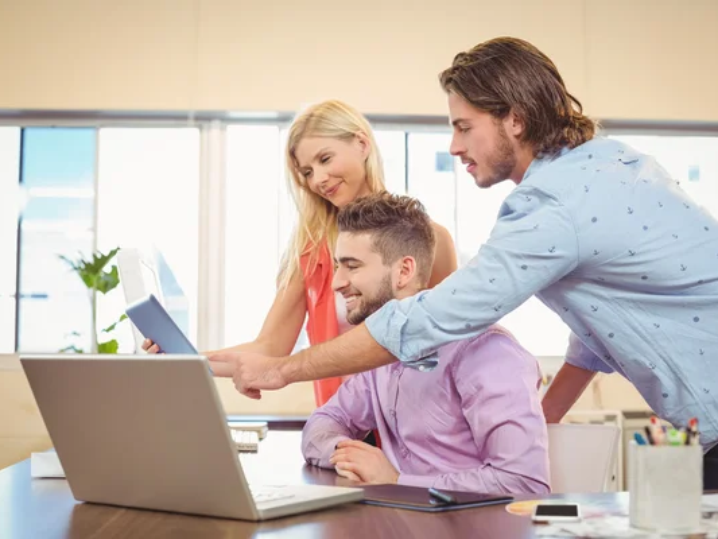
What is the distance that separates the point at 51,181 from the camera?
4.93 metres

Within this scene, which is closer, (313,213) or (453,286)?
(453,286)

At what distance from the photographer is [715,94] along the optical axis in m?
5.04

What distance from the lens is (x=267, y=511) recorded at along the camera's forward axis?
1151mm

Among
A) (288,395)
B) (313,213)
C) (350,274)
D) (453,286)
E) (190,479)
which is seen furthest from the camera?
(288,395)

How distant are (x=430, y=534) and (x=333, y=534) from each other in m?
0.11

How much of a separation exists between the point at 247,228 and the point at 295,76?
79 centimetres

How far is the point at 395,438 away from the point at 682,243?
0.60m

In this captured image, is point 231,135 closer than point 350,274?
No

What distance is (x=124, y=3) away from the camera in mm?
4873

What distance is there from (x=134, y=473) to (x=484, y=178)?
83cm

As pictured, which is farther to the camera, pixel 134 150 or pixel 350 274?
pixel 134 150

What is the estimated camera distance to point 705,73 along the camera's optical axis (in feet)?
16.6

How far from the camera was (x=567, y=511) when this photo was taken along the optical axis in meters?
1.12

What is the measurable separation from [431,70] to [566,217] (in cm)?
353

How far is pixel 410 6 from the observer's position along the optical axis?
4.93 metres

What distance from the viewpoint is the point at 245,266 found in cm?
487

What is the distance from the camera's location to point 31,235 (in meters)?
4.93

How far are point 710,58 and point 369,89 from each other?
1.79 meters

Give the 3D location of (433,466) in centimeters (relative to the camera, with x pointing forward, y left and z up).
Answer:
(164, -12, -33)

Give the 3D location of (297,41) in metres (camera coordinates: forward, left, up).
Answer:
(4.86, 0.31, 1.14)

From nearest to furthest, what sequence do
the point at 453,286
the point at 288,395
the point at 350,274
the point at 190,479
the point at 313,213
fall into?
the point at 190,479
the point at 453,286
the point at 350,274
the point at 313,213
the point at 288,395

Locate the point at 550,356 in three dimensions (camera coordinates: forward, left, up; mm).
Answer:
(4919, -964, -438)
